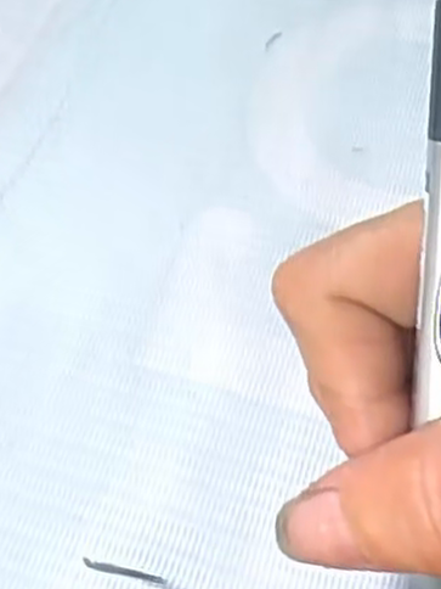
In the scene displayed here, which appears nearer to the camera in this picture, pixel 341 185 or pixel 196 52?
pixel 341 185

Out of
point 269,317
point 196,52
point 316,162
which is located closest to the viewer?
point 269,317

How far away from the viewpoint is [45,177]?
0.786 feet

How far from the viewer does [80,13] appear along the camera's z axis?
0.272 meters

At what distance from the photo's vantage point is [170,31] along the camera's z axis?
26.7 cm

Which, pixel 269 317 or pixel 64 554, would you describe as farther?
pixel 269 317

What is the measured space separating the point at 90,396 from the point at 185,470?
29 millimetres

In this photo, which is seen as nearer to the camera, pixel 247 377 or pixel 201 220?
pixel 247 377

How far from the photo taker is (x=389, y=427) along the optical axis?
0.149 metres

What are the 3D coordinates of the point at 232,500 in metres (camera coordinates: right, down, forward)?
(0.003, 0.043, 0.194)

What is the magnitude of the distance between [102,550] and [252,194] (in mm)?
96

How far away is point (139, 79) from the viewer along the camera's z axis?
10.11 inches

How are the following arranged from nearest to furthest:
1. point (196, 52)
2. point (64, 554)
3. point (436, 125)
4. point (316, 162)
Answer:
point (436, 125), point (64, 554), point (316, 162), point (196, 52)

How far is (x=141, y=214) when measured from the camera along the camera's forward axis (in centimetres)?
23.3

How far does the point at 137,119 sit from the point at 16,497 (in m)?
0.108

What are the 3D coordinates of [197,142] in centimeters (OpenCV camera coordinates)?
(-0.6, -4.2, 24.6)

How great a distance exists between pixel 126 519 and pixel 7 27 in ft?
0.512

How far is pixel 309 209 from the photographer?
0.229 meters

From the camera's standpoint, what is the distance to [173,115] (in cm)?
25.1

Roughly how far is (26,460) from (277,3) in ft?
0.510

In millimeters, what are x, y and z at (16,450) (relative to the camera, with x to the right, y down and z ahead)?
(-45, 34, 202)

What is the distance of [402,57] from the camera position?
0.836 ft

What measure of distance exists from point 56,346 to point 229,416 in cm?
4.5
